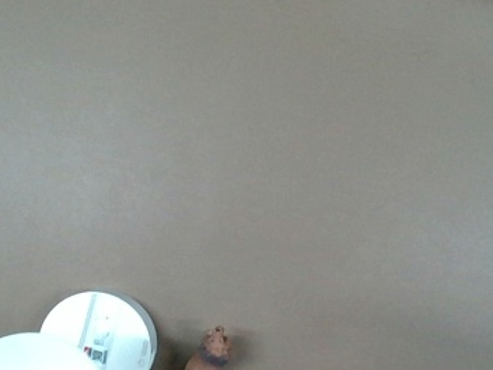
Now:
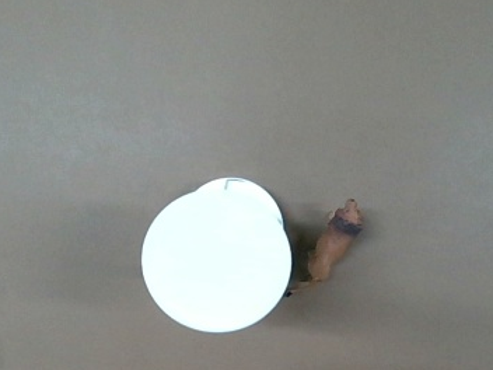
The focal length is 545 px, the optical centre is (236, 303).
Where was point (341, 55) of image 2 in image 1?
[223, 170]
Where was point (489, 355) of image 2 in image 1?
out of view
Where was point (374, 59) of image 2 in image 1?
[258, 176]
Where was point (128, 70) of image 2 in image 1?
[0, 169]
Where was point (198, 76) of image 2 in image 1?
[74, 180]
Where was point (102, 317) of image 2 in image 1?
out of view
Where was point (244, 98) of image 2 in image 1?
[121, 206]
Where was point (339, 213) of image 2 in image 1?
[205, 342]
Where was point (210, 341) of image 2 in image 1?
out of view
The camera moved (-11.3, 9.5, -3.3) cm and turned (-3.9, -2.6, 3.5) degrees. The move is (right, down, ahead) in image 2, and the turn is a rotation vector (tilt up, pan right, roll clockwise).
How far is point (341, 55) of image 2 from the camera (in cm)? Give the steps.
In image 1: (223, 170)
Lens distortion: small
With the camera's turn undone = (223, 170) rotated by (3.9, 2.6, -3.5) degrees = (238, 130)
Shift in x = 238 − 341 = -103 px
Pixels from centre = 238 − 236 = 2 px
Depth = (focal length × move right − pixels from centre × move ahead) / shift = (545 × (-11.3) − 2 × (-3.3)) / (-103) = (-6158.5 − (-6.6)) / (-103) = -6151.9 / (-103) = 59.7 cm
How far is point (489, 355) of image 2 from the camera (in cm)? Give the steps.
In image 1: out of view, so can't triangulate
Estimated depth ≈ 64.6 cm
